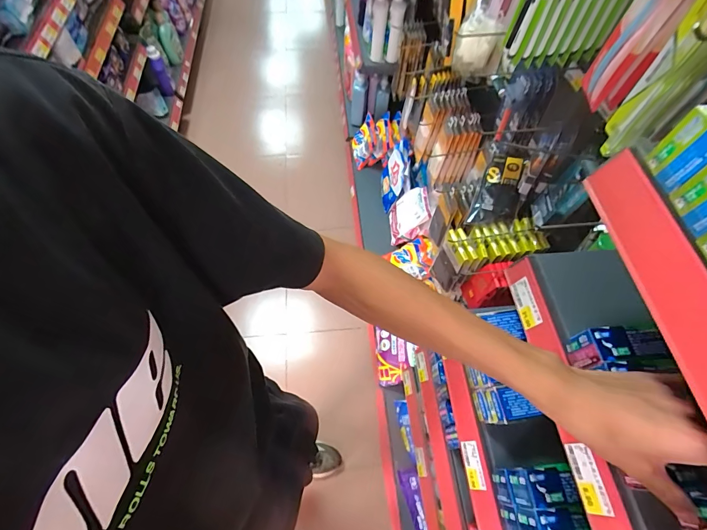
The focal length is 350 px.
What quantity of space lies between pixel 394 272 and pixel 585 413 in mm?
195

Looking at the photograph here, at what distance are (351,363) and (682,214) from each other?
1.214m

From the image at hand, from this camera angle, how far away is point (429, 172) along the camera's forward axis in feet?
4.052

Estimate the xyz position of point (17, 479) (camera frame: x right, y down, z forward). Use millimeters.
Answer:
(-142, 90, 147)

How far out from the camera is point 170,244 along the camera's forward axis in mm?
230

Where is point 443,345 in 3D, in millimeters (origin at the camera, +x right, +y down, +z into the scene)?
(84, 75, 322)

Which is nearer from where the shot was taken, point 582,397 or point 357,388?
point 582,397

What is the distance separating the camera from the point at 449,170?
113.0cm

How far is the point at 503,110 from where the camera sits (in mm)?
744

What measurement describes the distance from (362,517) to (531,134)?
3.904 ft

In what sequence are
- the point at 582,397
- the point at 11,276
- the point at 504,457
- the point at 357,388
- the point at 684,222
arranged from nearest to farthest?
the point at 11,276
the point at 684,222
the point at 582,397
the point at 504,457
the point at 357,388

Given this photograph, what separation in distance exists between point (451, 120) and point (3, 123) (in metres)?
1.034

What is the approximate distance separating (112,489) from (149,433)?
0.031 meters

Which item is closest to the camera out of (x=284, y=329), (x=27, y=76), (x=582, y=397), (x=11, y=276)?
(x=11, y=276)

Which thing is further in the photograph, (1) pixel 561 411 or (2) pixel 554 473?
(2) pixel 554 473

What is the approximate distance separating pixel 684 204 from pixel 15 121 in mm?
400

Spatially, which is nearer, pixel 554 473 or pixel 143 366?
pixel 143 366

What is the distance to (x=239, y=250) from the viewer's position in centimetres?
27.9

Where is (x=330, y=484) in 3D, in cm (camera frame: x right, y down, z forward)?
(-7.9, 76.0, 120.1)

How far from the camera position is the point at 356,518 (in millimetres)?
1110

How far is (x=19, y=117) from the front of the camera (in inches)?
6.57

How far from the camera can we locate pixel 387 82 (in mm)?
1588

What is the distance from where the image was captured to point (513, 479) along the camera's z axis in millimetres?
425
